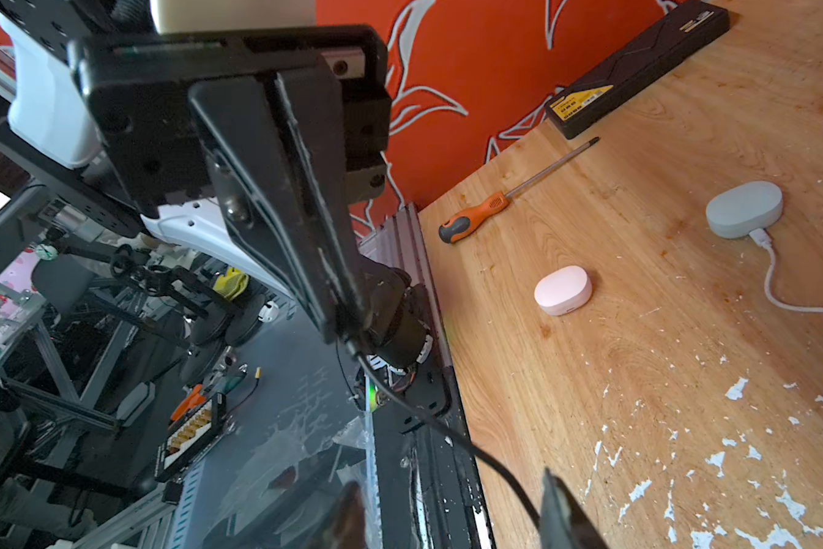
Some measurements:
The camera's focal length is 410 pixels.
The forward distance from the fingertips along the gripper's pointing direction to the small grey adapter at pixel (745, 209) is 0.299 meters.
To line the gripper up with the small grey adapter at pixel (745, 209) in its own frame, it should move 0.265 meters to the right and 0.036 meters down.
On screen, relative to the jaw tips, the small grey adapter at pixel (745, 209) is higher.
